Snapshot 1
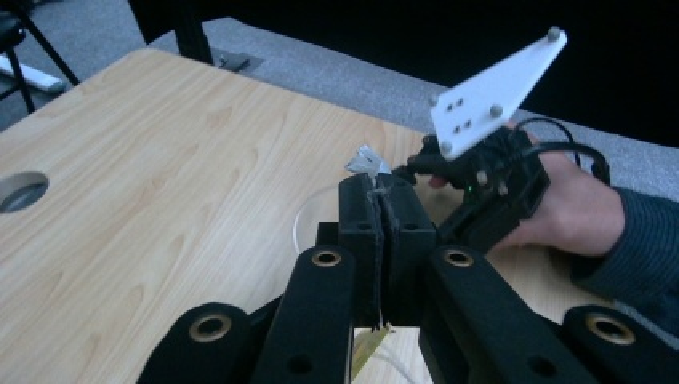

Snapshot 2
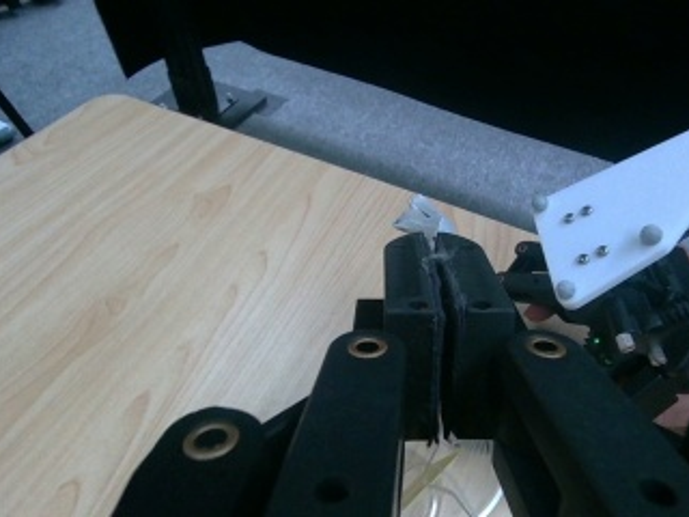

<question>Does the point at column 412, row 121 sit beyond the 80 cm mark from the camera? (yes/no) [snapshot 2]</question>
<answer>Yes</answer>
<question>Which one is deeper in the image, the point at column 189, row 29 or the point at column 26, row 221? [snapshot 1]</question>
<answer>The point at column 189, row 29 is further away.</answer>
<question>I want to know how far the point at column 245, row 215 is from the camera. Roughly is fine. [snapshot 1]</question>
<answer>31 cm.</answer>
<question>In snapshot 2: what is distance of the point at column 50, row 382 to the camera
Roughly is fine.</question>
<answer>28 cm.</answer>
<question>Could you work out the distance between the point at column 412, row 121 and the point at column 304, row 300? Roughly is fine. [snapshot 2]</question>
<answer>122 cm</answer>
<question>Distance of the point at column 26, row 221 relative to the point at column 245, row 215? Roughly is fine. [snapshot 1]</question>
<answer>Estimated: 19 cm.</answer>
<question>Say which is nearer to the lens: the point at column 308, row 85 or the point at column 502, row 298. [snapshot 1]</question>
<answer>The point at column 502, row 298.</answer>
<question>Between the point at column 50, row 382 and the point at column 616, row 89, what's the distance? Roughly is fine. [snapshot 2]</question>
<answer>That's roughly 104 cm.</answer>
